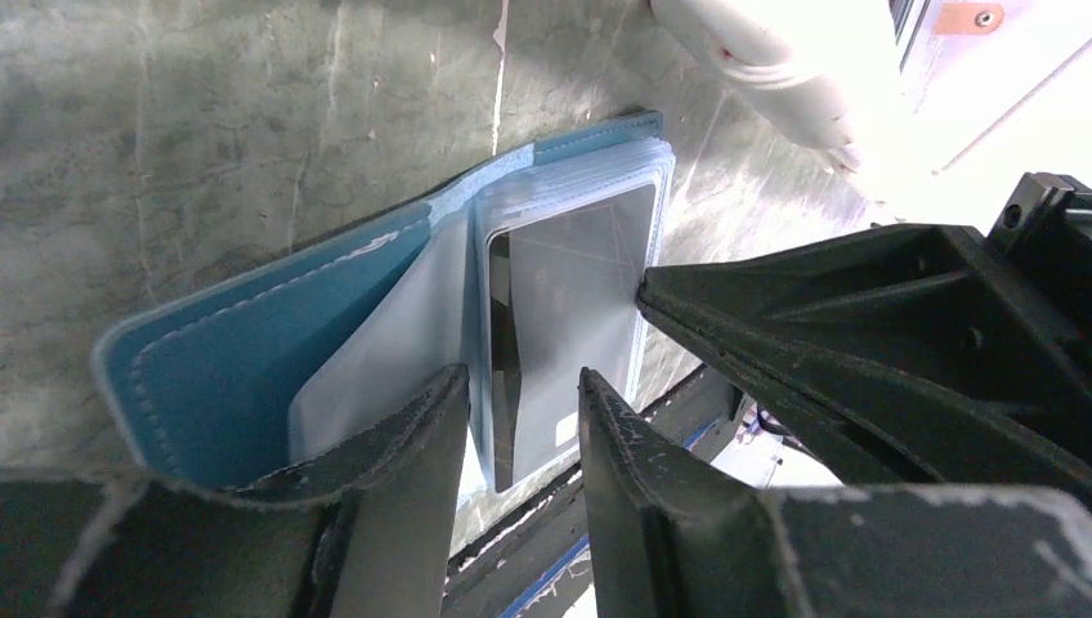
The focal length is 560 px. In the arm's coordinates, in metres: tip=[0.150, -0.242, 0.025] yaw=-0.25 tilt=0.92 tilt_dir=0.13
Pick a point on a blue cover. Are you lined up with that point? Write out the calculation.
Blue cover: pixel (202, 366)
Where the gripper would land if it went straight down: (521, 377)
Offset right in the image ≈ -0.065 m
Offset up in the image ≈ 0.035 m
Image right, in the arm's axes = (cos(yaw), sin(yaw)) = (cos(-0.25), sin(-0.25)) = (0.969, -0.247)
Image up, in the arm's axes = (-sin(yaw), cos(yaw)) = (0.247, 0.969)
Move = offset right × image right + offset up × image up = -0.065 × (0.969, -0.247) + 0.035 × (0.247, 0.969) = (-0.054, 0.050) m
Target = tip + move = (0.150, -0.242) + (-0.054, 0.050) = (0.096, -0.192) m
Distance to move = √((-0.054)² + 0.050²) = 0.074 m
Lined up (within 0.02 m)? 0.074 ≥ 0.02, so no
